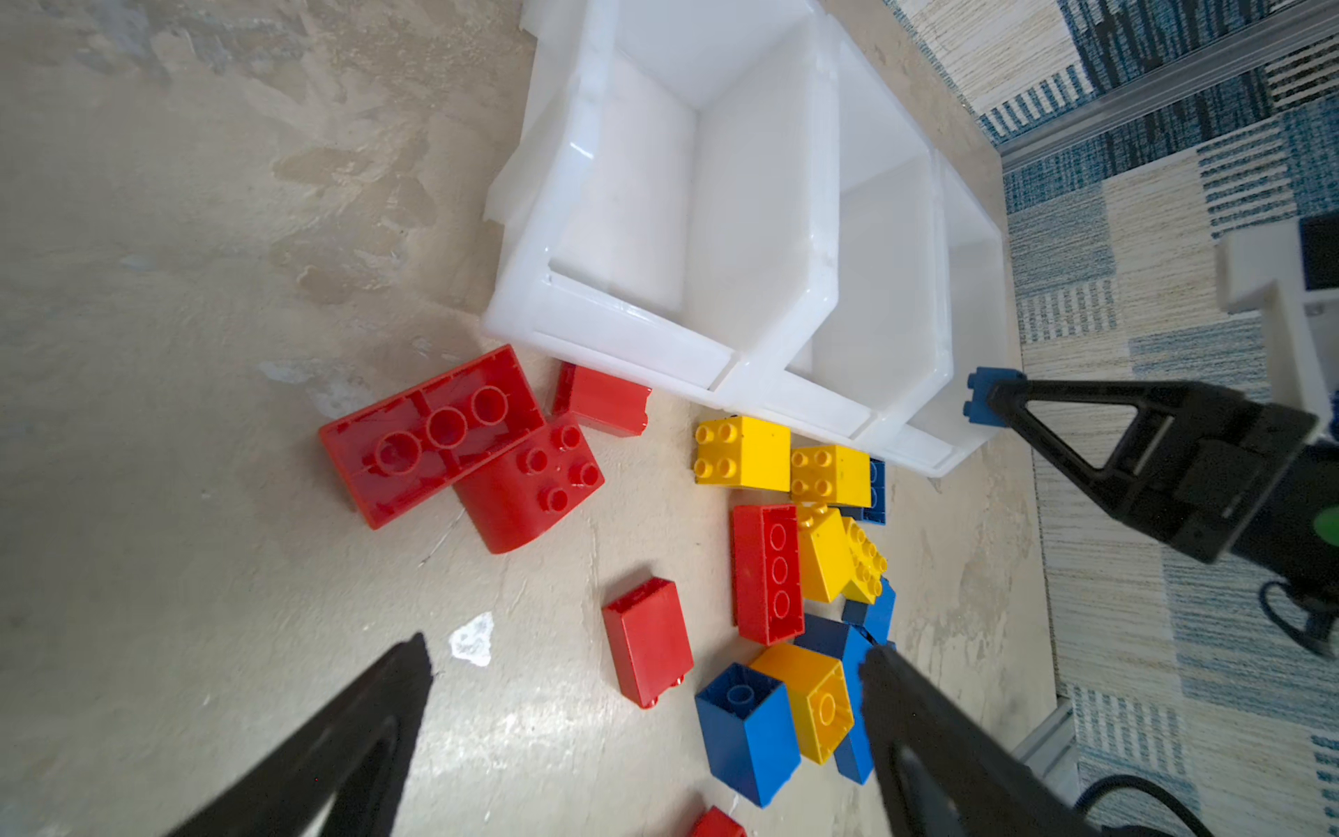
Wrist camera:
Where along the depth axis is the yellow brick seen at (741, 446), counting from the camera? (in millimeters) No need to be exact. Format: JSON
Answer: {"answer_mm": 224}
Before the grasp: does the yellow brick seen at (741, 446) fit within a 20 millimetres grip aperture? Format: JSON
Answer: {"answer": false}
I need the length of the yellow brick seen at (741, 446). (in millimeters) No need to be exact. Format: JSON
Answer: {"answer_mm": 46}
